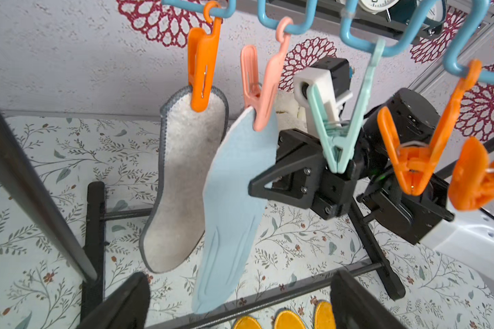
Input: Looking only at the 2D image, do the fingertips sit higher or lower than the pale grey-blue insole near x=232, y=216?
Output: Lower
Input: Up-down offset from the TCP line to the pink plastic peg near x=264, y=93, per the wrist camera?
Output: Up 4.8 centimetres
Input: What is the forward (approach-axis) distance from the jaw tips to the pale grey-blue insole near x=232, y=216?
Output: 10.7 centimetres
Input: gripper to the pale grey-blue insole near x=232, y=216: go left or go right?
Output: Left
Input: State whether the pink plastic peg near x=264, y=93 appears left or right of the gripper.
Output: Right
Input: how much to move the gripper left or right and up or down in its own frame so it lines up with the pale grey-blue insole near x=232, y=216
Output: Left 1.4 centimetres; down 6.0 centimetres
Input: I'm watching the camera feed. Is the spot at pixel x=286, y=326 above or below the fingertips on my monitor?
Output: Below
